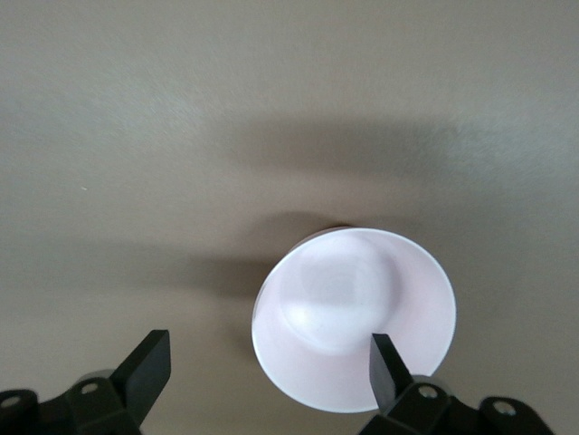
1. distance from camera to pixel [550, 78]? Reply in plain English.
Roughly 8.6 inches from the viewpoint.
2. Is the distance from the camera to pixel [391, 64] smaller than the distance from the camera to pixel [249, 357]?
Yes
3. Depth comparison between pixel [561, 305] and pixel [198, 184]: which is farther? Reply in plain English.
Pixel [561, 305] lies farther out.
